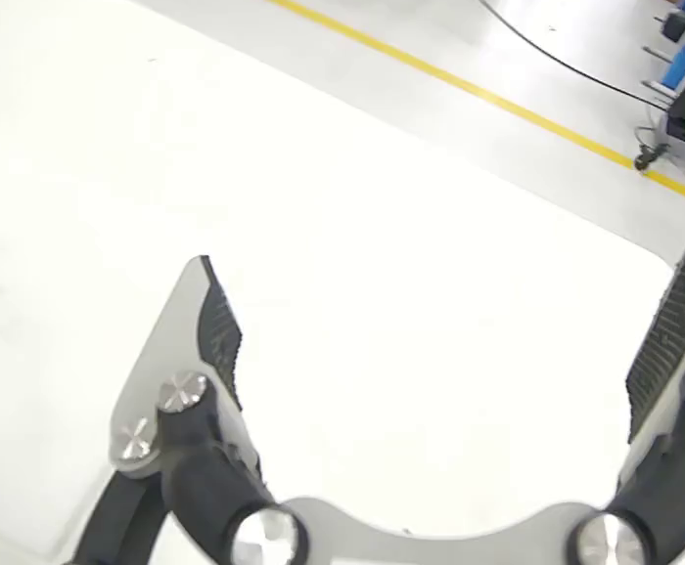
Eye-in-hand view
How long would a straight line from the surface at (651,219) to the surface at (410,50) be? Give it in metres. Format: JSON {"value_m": 1.38}
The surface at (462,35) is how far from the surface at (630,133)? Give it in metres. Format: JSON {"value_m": 1.06}
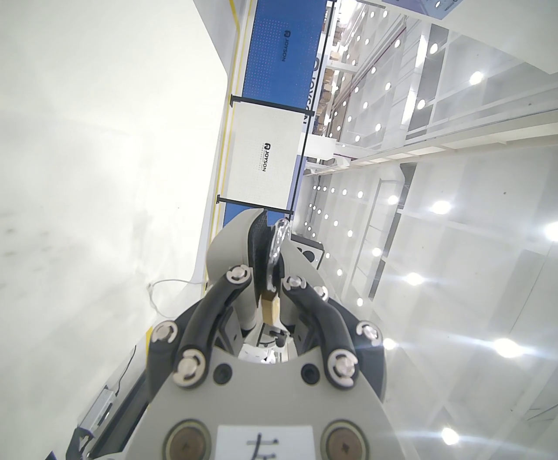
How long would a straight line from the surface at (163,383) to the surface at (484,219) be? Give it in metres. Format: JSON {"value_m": 4.55}
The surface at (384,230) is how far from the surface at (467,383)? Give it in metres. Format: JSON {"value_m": 3.28}
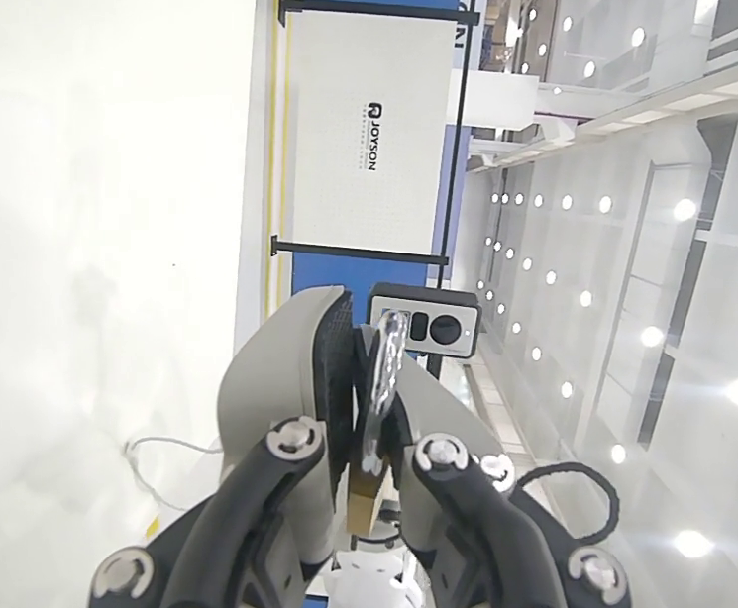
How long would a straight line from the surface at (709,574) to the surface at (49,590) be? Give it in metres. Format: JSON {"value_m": 5.26}
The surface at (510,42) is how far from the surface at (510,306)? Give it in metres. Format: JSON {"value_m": 3.58}
